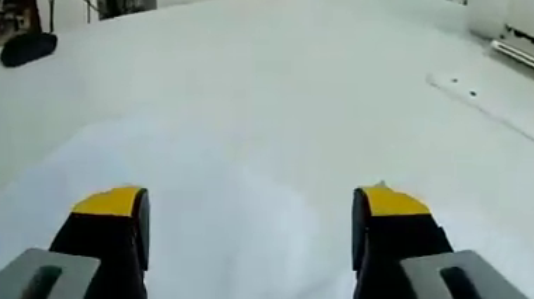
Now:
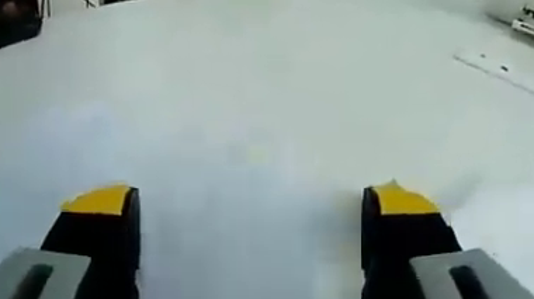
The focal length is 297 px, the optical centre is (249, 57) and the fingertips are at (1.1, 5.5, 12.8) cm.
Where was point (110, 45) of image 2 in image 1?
[119, 61]
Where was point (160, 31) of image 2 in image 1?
[165, 46]
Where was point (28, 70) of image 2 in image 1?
[44, 88]
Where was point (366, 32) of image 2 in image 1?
[353, 55]
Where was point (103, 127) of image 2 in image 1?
[114, 142]
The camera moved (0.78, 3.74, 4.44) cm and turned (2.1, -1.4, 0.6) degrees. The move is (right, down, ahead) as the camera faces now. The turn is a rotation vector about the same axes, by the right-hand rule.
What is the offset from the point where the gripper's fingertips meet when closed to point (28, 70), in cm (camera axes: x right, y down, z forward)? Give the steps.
Match in image 1: (44, 88)
Lens distortion: too large to triangulate
Depth by eye ≈ 23.3 cm
Right of the camera ≈ -21.8 cm
Down from the camera ≈ 1.3 cm
From the fingertips = (right, down, depth) − fingertips = (-21.8, 1.3, 23.3) − (1.1, 5.5, 12.8) = (-22.9, -4.2, 10.5) cm
Would the fingertips close on that exact spot? no
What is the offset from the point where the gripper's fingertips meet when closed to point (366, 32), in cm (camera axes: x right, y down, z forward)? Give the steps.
Match in image 1: (353, 55)
Lens distortion: small
Corrected for the turn = (353, 55) rotated by (-2.1, 1.4, -0.6) degrees = (361, 65)
Shift in y = 65 − 32 = 33 px
Pixels from centre = 65 − 57 = 8 px
Depth = (focal length × move down − pixels from centre × move ahead) ÷ shift = (297 × 3.74 − 8 × 4.44) ÷ 33 = (1110.78 − 35.52) ÷ 33 = 1075.26 ÷ 33 = 32.6 cm
Right of the camera ≈ 13.6 cm
Down from the camera ≈ -2.8 cm
From the fingertips = (right, down, depth) − fingertips = (13.6, -2.8, 32.6) − (1.1, 5.5, 12.8) = (12.5, -8.3, 19.8) cm
Would the fingertips close on that exact spot? no
